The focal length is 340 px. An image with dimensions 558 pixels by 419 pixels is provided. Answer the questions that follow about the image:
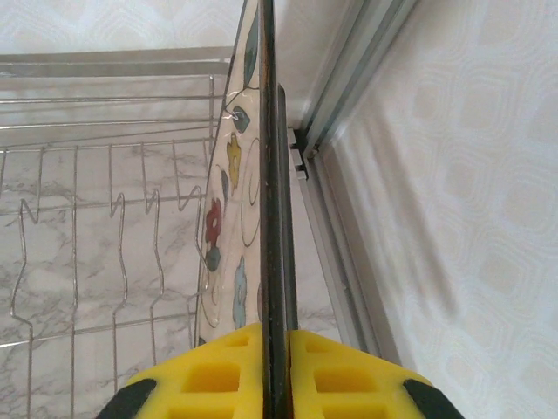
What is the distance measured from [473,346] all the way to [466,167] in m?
0.13

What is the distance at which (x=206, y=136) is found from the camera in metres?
0.38

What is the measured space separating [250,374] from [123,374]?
0.919ft

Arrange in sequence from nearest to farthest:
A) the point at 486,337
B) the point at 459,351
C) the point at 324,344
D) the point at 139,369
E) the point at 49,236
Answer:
the point at 324,344
the point at 486,337
the point at 459,351
the point at 139,369
the point at 49,236

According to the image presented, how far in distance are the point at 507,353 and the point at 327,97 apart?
0.27m

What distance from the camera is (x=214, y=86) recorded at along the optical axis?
32.4cm

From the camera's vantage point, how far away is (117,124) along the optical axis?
1.118ft

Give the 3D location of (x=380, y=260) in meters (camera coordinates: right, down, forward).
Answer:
(0.107, 0.051, 0.361)

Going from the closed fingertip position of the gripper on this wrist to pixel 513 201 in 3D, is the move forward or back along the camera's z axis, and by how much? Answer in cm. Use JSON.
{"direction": "forward", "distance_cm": 11.2}

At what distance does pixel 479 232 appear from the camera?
0.771ft

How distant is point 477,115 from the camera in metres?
0.22

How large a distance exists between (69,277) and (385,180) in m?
0.31

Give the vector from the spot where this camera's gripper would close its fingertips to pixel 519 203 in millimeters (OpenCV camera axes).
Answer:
(143, -41, 110)

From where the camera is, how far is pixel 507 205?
21.1 cm

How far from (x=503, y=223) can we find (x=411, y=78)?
0.13 meters

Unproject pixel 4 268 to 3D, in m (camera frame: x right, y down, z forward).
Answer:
(-0.243, 0.050, 0.301)

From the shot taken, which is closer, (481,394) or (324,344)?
(324,344)

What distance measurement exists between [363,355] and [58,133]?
0.36 metres

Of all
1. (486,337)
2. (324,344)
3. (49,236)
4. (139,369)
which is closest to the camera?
(324,344)

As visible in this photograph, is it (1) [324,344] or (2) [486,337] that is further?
(2) [486,337]

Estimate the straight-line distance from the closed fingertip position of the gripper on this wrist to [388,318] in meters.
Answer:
0.30

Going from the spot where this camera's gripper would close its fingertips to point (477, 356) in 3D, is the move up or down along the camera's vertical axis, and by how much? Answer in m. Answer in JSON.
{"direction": "down", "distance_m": 0.071}

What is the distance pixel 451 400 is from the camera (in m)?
0.29

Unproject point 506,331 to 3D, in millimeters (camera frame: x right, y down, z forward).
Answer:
(151, 79, 225)

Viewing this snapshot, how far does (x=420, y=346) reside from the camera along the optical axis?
1.038 ft

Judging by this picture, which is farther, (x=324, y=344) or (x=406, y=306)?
(x=406, y=306)

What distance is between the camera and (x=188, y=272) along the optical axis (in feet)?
1.08
